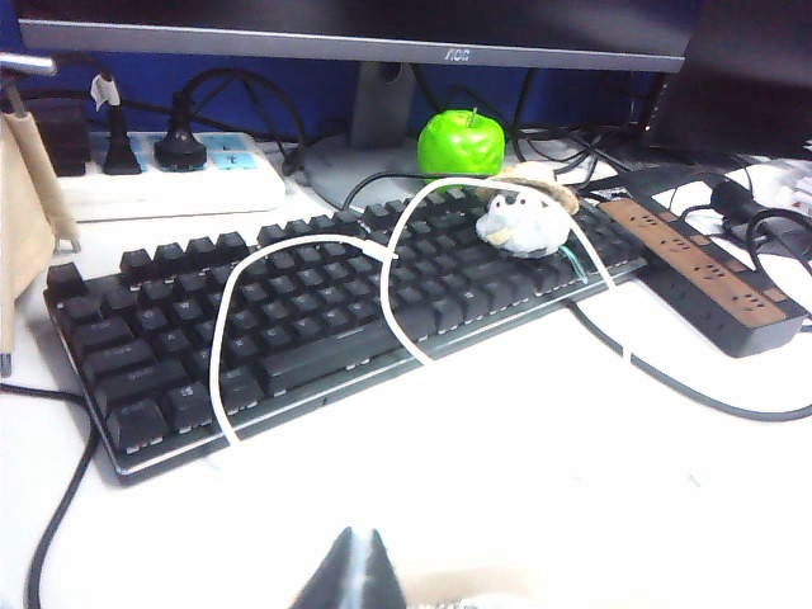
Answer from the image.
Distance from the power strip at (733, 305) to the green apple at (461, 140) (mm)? 259 mm
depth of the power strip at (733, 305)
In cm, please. 44.8 cm
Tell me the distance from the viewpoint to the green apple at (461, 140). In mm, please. 507 mm
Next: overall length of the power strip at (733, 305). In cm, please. 19.8 cm
